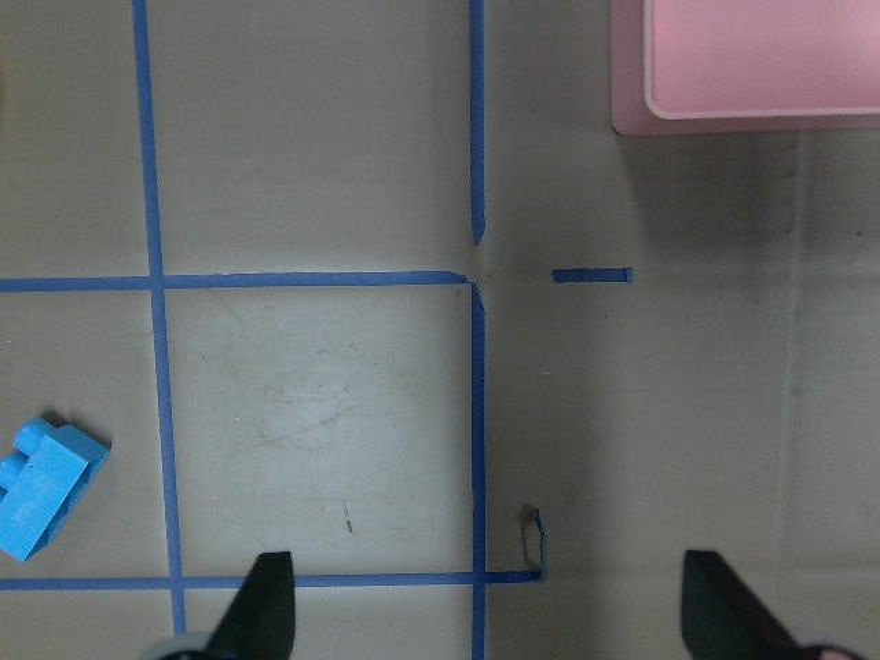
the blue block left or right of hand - left
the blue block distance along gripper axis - 0.290m
